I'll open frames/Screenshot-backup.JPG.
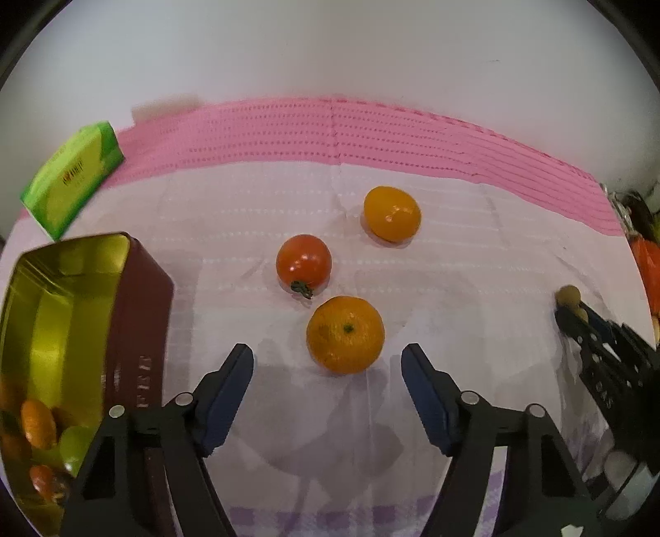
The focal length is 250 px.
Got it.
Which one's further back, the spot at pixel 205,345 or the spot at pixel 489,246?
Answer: spot at pixel 489,246
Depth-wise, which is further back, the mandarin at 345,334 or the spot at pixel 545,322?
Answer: spot at pixel 545,322
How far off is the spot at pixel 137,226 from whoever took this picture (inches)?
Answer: 6.4
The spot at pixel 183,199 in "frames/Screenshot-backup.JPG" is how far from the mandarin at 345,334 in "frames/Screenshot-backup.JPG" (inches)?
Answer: 6.6
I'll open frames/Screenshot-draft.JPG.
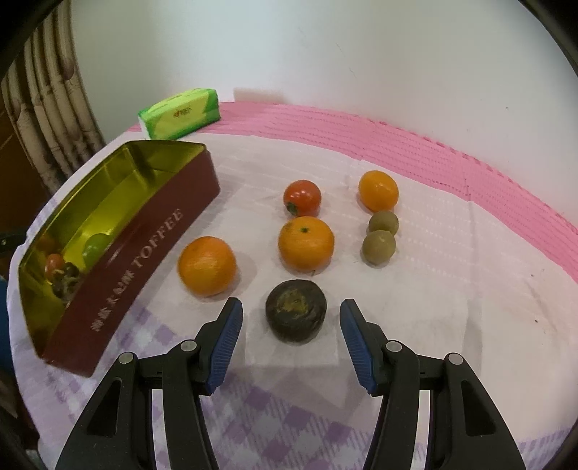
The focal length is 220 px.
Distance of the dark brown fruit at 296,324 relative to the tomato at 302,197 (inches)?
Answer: 3.8
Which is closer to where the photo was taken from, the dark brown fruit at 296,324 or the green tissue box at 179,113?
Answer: dark brown fruit
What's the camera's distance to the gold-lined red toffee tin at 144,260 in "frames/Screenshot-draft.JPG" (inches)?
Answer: 5.6
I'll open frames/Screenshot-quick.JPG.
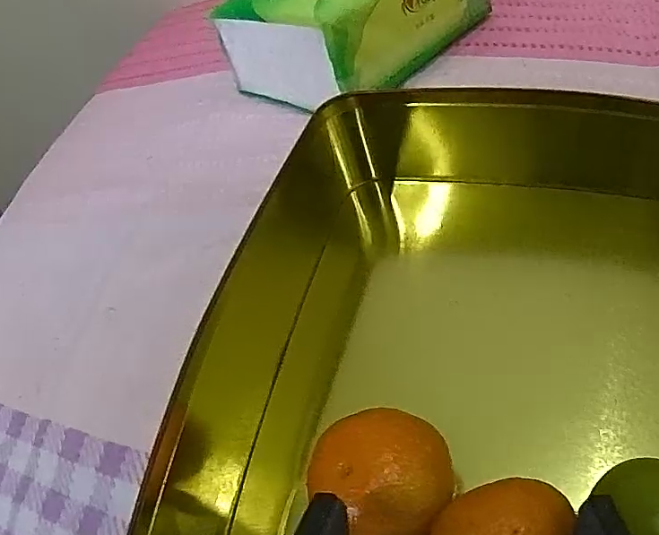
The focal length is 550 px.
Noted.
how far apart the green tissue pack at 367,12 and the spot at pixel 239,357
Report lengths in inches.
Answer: 6.8
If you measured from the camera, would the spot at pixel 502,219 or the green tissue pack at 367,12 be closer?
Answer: spot at pixel 502,219
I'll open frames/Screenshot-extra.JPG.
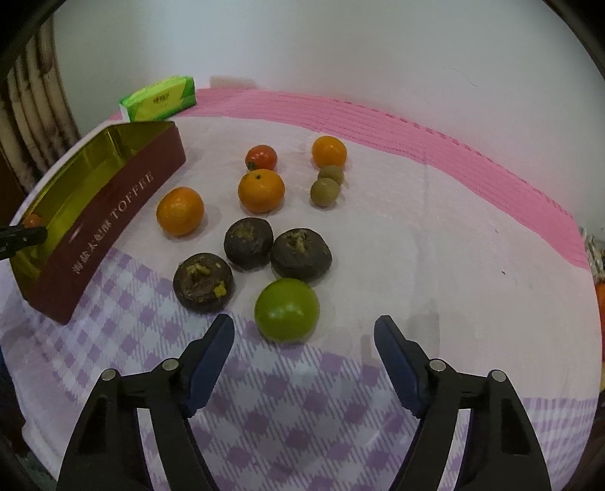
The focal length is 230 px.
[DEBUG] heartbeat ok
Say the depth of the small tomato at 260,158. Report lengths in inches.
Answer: 7.8
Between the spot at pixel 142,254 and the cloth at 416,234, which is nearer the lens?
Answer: spot at pixel 142,254
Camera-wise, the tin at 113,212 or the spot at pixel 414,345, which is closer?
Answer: spot at pixel 414,345
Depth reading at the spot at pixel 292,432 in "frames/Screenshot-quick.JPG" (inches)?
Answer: 6.9
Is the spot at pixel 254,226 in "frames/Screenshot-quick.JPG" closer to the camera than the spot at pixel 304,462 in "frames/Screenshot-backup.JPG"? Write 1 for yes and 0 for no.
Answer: 0
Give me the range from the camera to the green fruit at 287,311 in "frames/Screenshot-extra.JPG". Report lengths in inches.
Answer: 4.5
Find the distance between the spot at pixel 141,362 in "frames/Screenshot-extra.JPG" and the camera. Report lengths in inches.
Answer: 4.5
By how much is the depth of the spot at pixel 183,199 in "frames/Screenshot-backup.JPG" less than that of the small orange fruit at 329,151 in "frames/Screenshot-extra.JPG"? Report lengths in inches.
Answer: 1.3
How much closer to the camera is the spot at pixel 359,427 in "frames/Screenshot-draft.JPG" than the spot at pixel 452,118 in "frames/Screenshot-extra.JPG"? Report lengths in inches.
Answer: 7.9
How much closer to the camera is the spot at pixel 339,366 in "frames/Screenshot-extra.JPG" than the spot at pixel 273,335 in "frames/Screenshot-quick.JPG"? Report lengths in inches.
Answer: 2.2
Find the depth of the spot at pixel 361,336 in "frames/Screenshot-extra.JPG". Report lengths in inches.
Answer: 5.5
